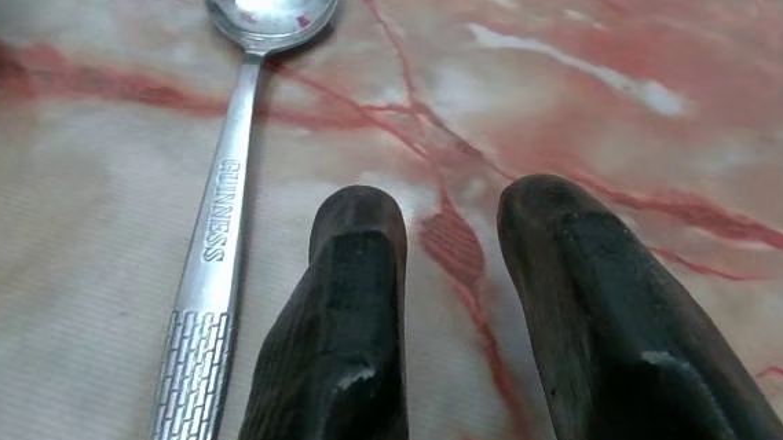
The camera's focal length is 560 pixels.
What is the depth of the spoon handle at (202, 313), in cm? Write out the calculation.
Real size: about 1.1 cm
Endpoints: (174, 309), (234, 319)
Apparent size = sqrt((234 - 174)^2 + (319 - 309)^2) = 61 px
Distance from the camera = focal length * real size / apparent size = 560 * 1.1 / 61 = 10.1 cm
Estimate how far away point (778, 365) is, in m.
0.117
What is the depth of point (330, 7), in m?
0.158
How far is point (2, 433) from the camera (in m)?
0.091
